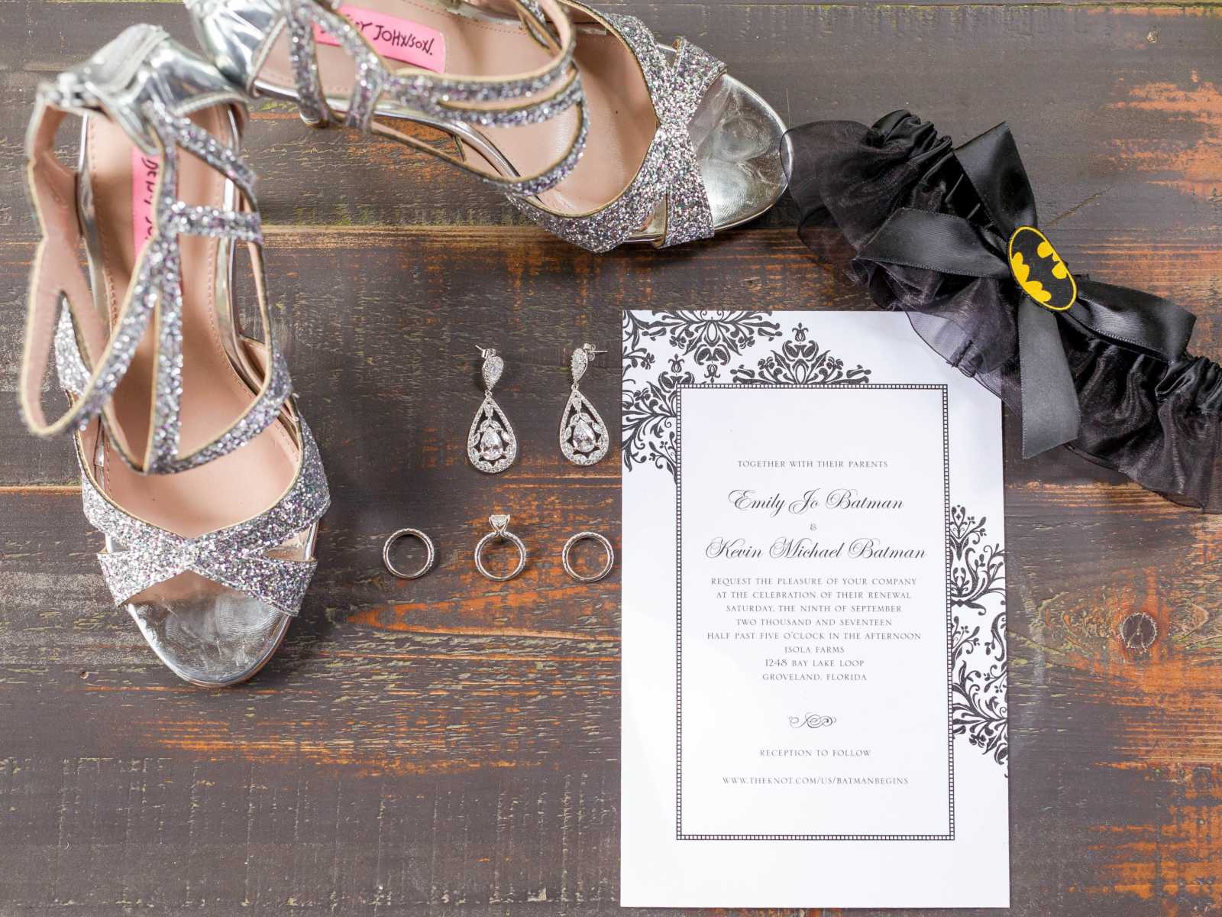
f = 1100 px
A straight line from the spot at (696,128) to the silver dangle earring at (492,425) would be 5.2 in long.
In this image, the depth of the spot at (863,657) is roughly 16.0 in.
Between the spot at (914,756) and the spot at (863,657), the distance is 1.6 in.
